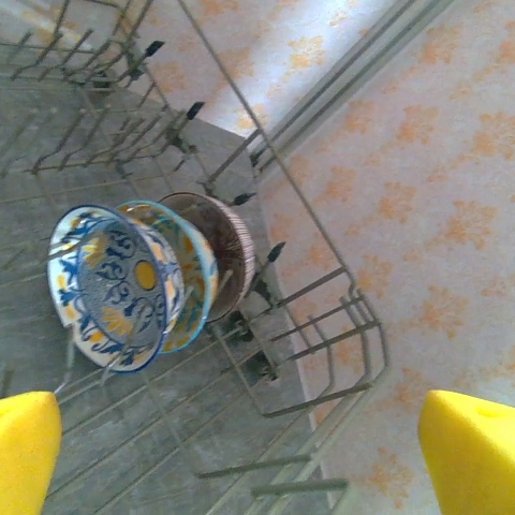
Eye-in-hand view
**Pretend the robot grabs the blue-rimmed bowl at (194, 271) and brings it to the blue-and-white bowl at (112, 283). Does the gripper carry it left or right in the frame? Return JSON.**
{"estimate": "left"}

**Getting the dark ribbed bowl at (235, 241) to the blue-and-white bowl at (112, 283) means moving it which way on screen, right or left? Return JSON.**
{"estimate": "left"}

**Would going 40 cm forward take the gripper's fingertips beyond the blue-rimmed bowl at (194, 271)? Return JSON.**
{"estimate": true}

